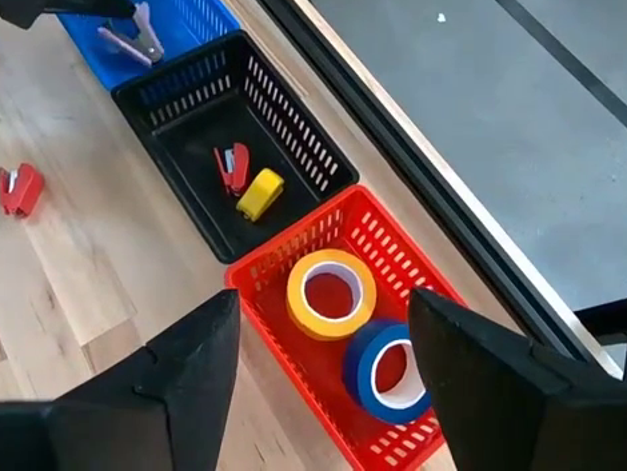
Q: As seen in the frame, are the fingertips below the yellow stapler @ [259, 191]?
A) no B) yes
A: B)
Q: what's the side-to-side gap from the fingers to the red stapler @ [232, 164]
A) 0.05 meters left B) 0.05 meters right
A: A)
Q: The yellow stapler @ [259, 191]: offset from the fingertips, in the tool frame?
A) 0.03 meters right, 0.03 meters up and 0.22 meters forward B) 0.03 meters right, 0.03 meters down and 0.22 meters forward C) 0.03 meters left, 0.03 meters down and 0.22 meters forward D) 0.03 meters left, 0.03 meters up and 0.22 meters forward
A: C)
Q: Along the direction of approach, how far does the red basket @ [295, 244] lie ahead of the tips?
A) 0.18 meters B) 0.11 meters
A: A)
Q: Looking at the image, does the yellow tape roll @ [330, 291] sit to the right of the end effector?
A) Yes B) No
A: A)
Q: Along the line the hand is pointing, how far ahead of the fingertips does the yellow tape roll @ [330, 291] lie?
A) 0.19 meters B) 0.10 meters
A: A)
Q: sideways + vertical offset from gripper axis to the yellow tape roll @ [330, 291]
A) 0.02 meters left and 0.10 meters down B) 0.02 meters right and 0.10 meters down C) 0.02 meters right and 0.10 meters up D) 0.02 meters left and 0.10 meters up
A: B)
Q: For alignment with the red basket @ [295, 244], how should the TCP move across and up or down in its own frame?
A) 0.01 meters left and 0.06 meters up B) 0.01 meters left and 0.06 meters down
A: B)
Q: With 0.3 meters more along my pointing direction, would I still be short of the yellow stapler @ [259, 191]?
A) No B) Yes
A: A)
